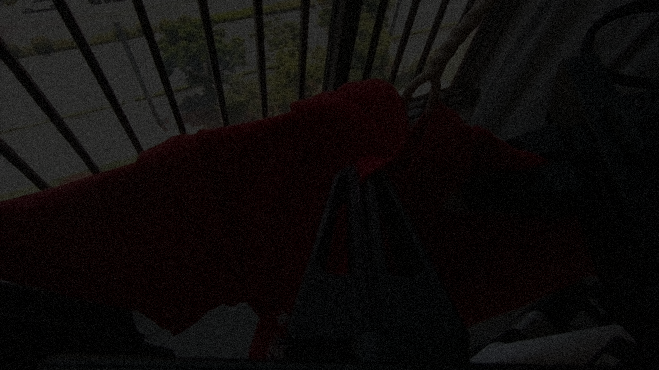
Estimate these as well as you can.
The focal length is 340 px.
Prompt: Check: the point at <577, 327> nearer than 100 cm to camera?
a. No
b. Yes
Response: b. Yes

